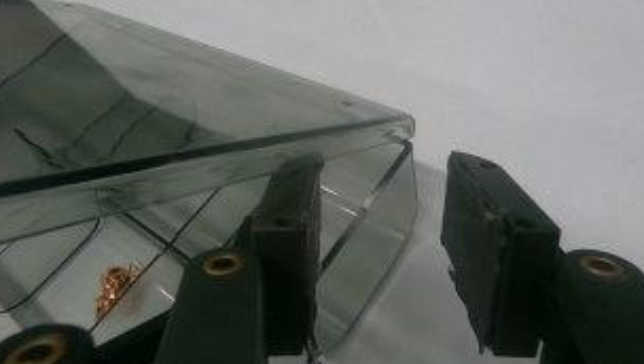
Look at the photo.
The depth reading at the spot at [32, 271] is 7.6 in.
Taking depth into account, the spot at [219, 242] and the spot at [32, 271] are 3.2 in apart.
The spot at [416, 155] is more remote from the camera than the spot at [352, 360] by 1.6 in.
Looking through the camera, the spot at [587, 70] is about 7.5 in away.
